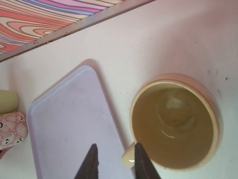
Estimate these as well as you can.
> How far into the scene is the beige mug at pixel <173, 126>, counting from the camera?
8.2 inches.
> Which side of the fingers is the beige mug at pixel <173, 126> on, and how far over?
3.7 inches to the right.
